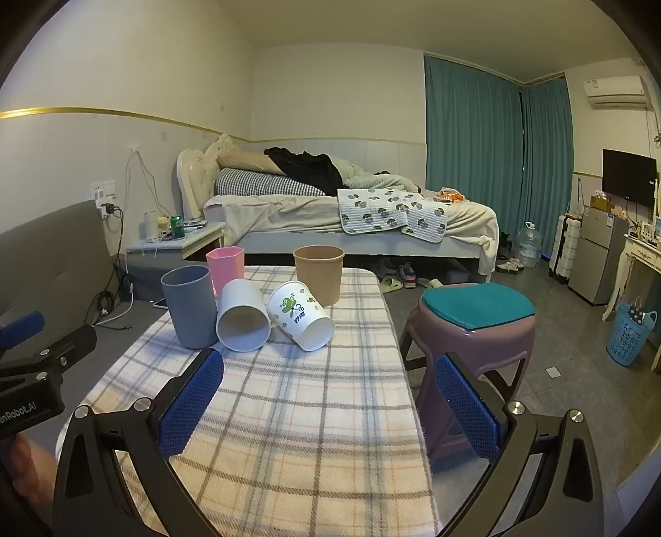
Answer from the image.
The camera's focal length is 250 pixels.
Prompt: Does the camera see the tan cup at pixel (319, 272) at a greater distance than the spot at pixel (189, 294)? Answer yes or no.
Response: yes

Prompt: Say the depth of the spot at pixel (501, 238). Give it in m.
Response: 2.732 m

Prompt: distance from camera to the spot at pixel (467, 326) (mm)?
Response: 440 mm

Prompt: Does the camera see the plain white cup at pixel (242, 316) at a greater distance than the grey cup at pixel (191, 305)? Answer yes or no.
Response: yes

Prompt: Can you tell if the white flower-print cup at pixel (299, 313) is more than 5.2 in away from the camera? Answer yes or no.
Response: yes

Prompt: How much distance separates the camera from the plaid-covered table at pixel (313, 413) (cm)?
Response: 22.6 cm

